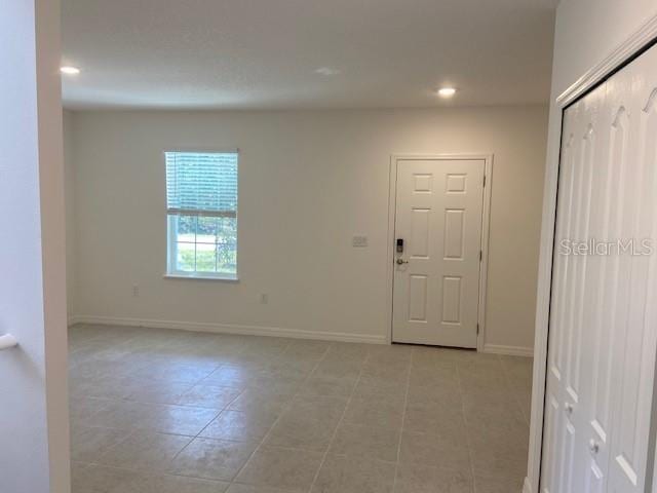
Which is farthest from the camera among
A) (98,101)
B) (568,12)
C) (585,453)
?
(98,101)

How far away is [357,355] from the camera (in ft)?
15.1

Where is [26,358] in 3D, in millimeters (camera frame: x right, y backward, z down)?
(-1000, -1515, 372)

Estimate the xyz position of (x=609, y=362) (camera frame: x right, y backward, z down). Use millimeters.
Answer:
(843, -1375, 347)

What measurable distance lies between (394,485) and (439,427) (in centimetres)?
77

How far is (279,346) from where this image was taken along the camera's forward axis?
4.86 metres

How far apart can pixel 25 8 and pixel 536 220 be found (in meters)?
4.39

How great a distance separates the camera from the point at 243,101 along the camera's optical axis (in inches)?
177

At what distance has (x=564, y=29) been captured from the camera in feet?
6.84

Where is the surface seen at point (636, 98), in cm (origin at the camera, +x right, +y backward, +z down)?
(84, -125, -41)

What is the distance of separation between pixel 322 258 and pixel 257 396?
6.14 ft

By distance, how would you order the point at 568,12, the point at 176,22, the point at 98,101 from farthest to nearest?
the point at 98,101 → the point at 176,22 → the point at 568,12

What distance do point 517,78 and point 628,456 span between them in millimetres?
3010

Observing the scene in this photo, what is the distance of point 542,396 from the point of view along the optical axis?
7.23 ft

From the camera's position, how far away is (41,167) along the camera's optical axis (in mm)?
1452

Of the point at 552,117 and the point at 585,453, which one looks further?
the point at 552,117

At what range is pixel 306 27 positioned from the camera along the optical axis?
2.54 meters

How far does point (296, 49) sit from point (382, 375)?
9.08 ft

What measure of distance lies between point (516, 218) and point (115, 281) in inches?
182

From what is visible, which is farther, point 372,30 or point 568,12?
point 372,30

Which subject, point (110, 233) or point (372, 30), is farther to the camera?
point (110, 233)

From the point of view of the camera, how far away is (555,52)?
219 centimetres

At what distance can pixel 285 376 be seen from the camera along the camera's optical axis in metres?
4.04
